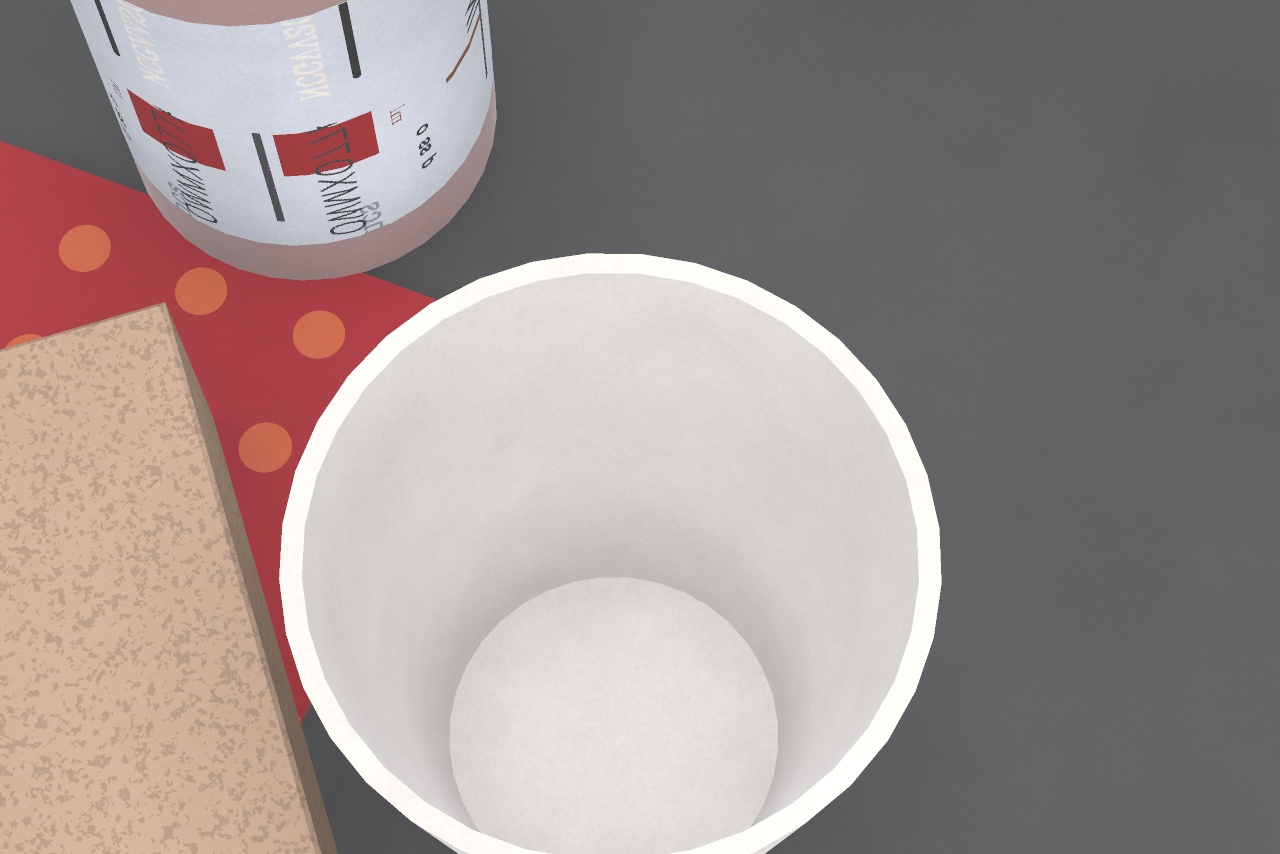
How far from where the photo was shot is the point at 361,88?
40.0 cm

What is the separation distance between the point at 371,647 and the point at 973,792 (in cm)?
11.4

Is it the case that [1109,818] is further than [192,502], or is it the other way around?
[1109,818]

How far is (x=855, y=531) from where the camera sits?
14.40 inches

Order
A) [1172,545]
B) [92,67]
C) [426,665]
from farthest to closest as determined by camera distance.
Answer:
[92,67] > [1172,545] > [426,665]

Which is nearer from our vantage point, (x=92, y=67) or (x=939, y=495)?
(x=939, y=495)

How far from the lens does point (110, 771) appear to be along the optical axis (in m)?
0.374

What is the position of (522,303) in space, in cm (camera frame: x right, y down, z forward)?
(-1.6, -1.7, 35.4)

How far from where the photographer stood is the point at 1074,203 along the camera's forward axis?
0.468 metres

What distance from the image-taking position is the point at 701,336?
36.2 centimetres

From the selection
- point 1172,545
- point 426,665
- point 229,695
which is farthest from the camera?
point 1172,545

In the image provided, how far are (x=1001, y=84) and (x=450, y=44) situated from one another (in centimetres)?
11.8

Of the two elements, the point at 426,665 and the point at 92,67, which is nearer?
the point at 426,665

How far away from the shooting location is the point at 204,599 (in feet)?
1.257

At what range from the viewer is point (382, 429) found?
35.6cm

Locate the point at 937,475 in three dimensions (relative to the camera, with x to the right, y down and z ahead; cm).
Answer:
(5.3, 0.9, 44.8)

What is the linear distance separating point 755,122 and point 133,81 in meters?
0.124

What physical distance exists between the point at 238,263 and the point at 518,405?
99 millimetres

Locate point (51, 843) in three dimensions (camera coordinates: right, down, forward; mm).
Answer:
(-86, 61, 370)

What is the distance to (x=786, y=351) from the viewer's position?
0.354 meters

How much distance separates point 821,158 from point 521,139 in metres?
0.056

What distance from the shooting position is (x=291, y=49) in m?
0.382

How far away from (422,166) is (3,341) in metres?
0.084
